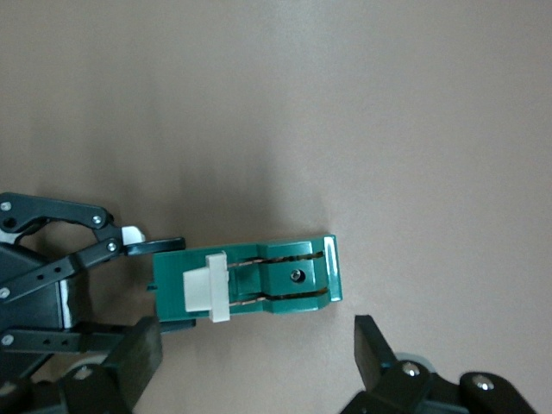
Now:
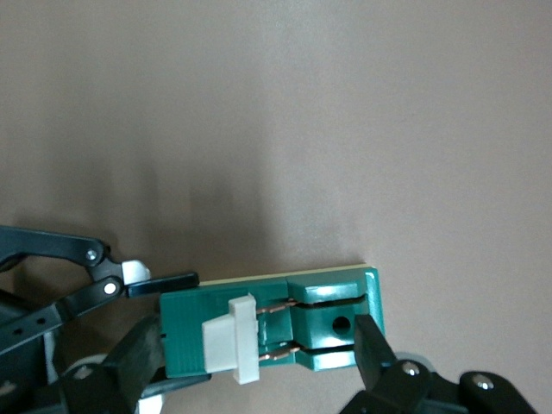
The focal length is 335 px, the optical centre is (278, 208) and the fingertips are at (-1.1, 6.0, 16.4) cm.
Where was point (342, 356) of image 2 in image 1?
[298, 302]
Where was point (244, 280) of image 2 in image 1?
[224, 245]
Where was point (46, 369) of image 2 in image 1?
[62, 308]
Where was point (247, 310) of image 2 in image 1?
[220, 262]
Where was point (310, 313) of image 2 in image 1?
[271, 267]
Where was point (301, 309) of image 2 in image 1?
[265, 264]
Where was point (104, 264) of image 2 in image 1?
[107, 227]
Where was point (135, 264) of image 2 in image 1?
[133, 229]
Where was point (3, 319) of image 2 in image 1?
[27, 267]
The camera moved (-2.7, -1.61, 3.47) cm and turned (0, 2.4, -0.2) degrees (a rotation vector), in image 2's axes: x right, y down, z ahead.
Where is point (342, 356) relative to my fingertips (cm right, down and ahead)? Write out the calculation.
In image 1: (298, 302)
Lens distortion: small
Corrected for the turn = (298, 302) rotated by (0, -2.4, 0.2) degrees = (284, 302)
Shift in x = 284 - 342 = -58 px
Pixels from centre = 284 - 278 = 6 px
Depth = (focal length * move right - pixels from centre * move ahead) / shift = (335 * (-2.7) - 6 * 3.47) / (-58) = (-904.5 - 20.82) / (-58) = -925.32 / (-58) = 16.0 cm
Right of the camera = (x - centre x) * depth / focal length = (342 - 278) * 16.0 / 335 = 3.1 cm
Down from the camera = (y - centre y) * depth / focal length = (356 - 208) * 16.0 / 335 = 7.1 cm
From the fingertips = (right, down, depth) - fingertips = (3.1, 7.1, 16.0) - (-1.1, 6.0, 16.4) = (4.2, 1.1, -0.4) cm
Between the fingers? maybe
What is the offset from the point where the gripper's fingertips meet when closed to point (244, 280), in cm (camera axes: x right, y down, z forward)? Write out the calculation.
In image 1: (224, 245)
Lens distortion: small
Corrected for the turn = (224, 245) rotated by (0, -2.4, 0.2) degrees = (209, 245)
Shift in x = 209 - 244 = -35 px
Pixels from centre = 209 - 278 = -69 px
Depth = (focal length * move right - pixels from centre * move ahead) / shift = (335 * (-2.7) - (-69) * 3.47) / (-35) = (-904.5 - (-239.43)) / (-35) = -665.07 / (-35) = 19.0 cm
Right of the camera = (x - centre x) * depth / focal length = (244 - 278) * 19.0 / 335 = -1.9 cm
Down from the camera = (y - centre y) * depth / focal length = (280 - 208) * 19.0 / 335 = 4.1 cm
From the fingertips = (right, down, depth) - fingertips = (-1.9, 4.1, 19.0) - (-1.1, 6.0, 16.4) = (-0.8, -1.9, 2.6) cm
Between the fingers? no
